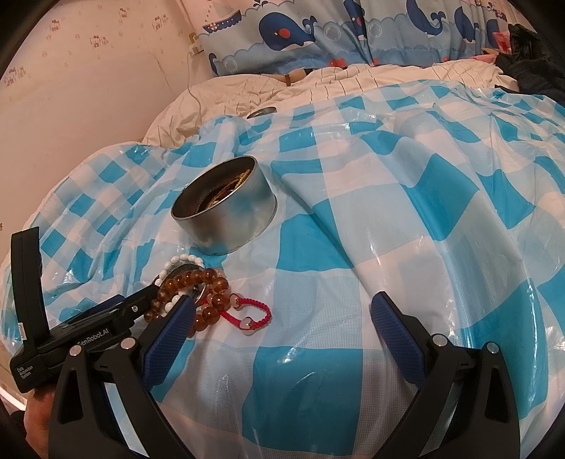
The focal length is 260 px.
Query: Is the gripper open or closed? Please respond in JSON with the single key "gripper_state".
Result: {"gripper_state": "open"}
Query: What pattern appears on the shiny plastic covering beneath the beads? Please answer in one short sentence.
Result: The plastic covering has a blue and white checked pattern.
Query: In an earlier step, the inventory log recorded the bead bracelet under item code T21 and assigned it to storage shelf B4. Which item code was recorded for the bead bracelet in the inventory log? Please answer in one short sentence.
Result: The bead bracelet was recorded under item code T21.
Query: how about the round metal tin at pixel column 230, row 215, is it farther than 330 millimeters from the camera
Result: No
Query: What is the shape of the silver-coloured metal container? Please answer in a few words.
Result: Cylindrical with an open top
